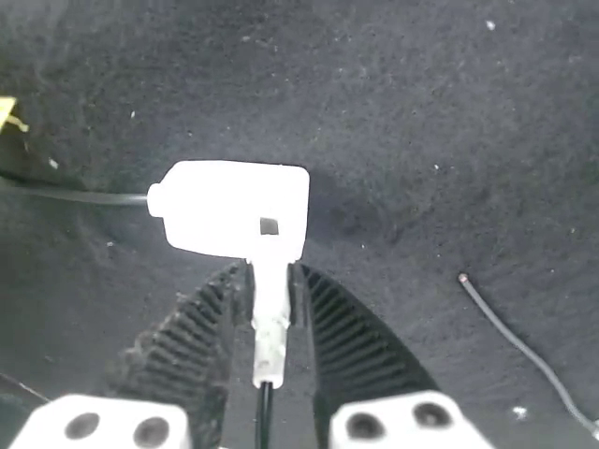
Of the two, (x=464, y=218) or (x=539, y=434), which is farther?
(x=539, y=434)

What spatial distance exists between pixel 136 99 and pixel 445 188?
4.28 inches

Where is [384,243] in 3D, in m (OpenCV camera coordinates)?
(0.035, 0.010, 0.164)

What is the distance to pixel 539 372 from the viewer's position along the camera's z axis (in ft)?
0.646

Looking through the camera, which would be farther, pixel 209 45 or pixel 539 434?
pixel 539 434

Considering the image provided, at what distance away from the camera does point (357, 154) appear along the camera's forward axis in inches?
5.68

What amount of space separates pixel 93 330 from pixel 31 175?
8.3 centimetres

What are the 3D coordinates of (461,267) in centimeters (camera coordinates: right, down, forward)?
(6.6, 1.9, 16.7)

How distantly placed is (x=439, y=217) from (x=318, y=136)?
0.054 m

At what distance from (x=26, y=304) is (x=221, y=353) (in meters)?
0.149

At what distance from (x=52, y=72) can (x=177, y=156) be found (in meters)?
0.046

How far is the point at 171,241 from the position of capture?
156 millimetres

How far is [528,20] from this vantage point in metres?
0.117

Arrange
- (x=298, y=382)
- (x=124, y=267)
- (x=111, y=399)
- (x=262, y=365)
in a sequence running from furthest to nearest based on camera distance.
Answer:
1. (x=298, y=382)
2. (x=124, y=267)
3. (x=262, y=365)
4. (x=111, y=399)

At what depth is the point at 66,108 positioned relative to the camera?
0.468ft

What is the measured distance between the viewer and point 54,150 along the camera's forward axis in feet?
0.500

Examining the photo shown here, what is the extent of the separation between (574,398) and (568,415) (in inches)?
0.55

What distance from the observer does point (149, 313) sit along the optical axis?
196 mm

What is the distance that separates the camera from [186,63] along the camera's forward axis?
13.1cm

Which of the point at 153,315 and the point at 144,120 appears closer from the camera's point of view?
the point at 144,120

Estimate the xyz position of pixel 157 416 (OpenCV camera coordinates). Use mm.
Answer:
(-24, 35, 75)

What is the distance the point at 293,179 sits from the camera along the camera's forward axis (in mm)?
143

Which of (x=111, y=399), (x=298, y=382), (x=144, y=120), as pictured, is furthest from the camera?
(x=298, y=382)
